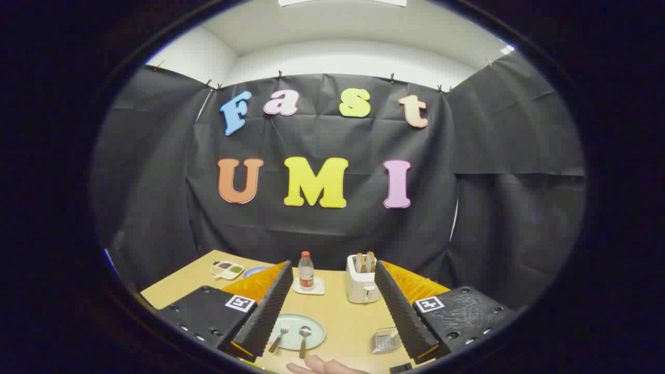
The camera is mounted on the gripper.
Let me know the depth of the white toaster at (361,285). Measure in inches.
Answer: The depth of the white toaster at (361,285) is 19.1 inches.
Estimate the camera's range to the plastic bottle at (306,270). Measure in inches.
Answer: The camera sees the plastic bottle at (306,270) at a depth of 22.5 inches.
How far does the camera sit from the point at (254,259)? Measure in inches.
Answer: The distance from the camera to the point at (254,259) is 34.6 inches.
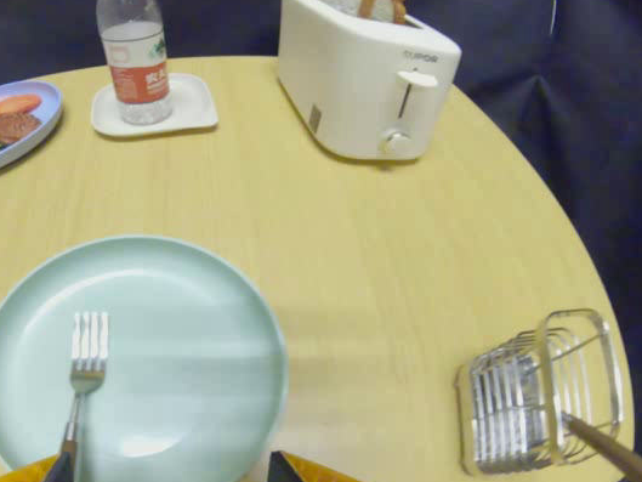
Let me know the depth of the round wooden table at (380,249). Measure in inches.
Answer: The depth of the round wooden table at (380,249) is 13.7 inches.
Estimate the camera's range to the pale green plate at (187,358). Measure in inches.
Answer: The camera sees the pale green plate at (187,358) at a depth of 9.4 inches.
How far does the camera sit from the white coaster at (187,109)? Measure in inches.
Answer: The distance from the camera to the white coaster at (187,109) is 16.7 inches.
